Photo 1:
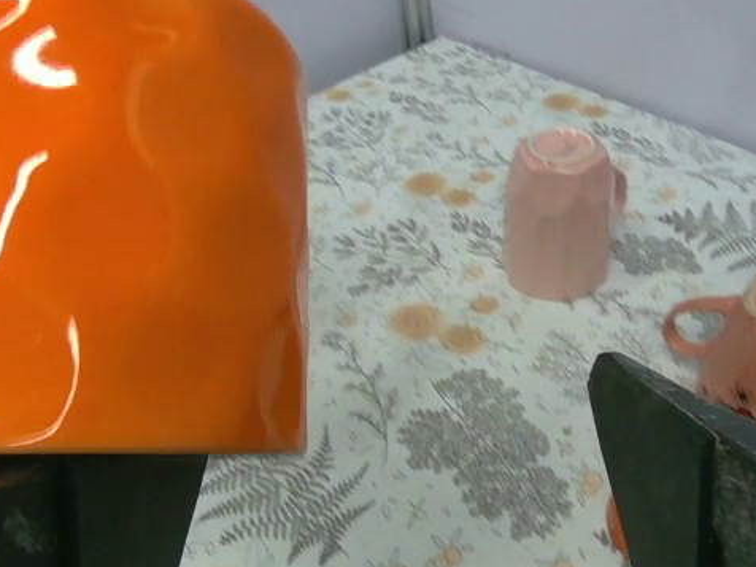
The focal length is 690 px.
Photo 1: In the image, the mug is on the right.
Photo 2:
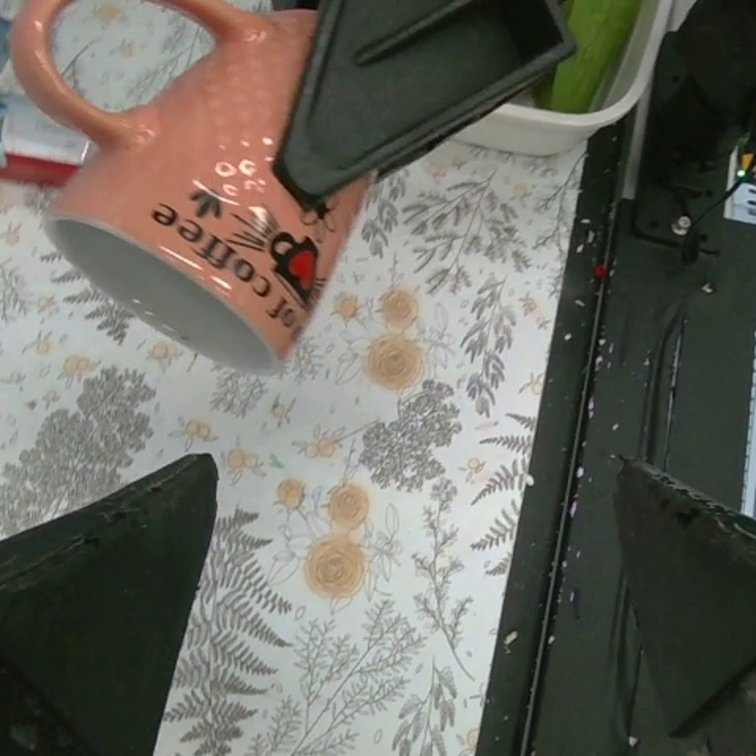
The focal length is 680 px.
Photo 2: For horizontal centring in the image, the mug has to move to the right.
